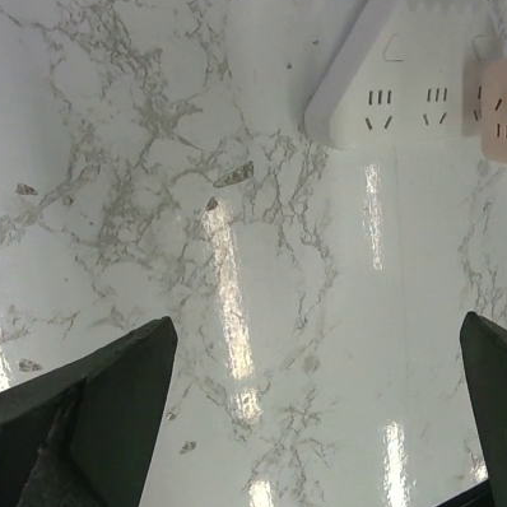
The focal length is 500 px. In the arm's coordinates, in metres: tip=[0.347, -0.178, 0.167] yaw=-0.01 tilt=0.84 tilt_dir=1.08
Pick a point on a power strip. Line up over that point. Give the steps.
Power strip: pixel (400, 82)
Going straight down, the gripper lands at: (193, 262)
Gap right in the picture ≈ 0.113 m
Gap up in the picture ≈ 0.101 m
Picture right, in the arm's axes = (cos(yaw), sin(yaw)) = (cos(-0.01), sin(-0.01)) = (1.000, -0.010)
Picture up, in the arm's axes = (-sin(yaw), cos(yaw)) = (0.010, 1.000)
Move = gap right × picture right + gap up × picture up = 0.113 × (1.000, -0.010) + 0.101 × (0.010, 1.000) = (0.114, 0.100) m
New position = tip + move = (0.347, -0.178) + (0.114, 0.100) = (0.461, -0.078) m
Distance to move = √(0.114² + 0.100²) = 0.152 m
Lined up before moving (within 0.02 m)? 0.152 ≥ 0.02, so no
